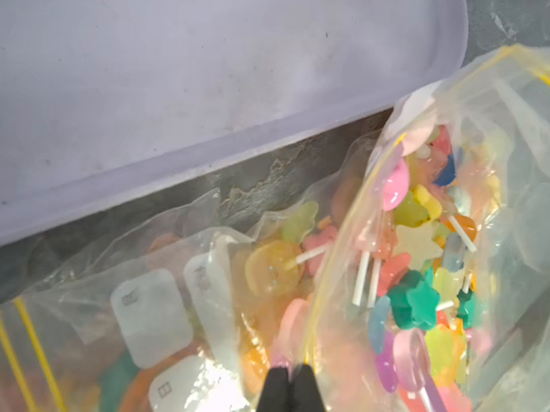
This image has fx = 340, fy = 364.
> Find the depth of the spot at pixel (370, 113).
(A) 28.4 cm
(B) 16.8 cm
B
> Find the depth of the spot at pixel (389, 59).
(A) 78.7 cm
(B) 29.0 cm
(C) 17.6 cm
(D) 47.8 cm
C
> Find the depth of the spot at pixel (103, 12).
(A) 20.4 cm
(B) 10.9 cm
B
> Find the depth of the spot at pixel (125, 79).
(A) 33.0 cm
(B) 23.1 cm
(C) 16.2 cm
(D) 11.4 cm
D
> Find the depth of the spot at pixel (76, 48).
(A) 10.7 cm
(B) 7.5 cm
A
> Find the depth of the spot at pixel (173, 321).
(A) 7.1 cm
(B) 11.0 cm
B
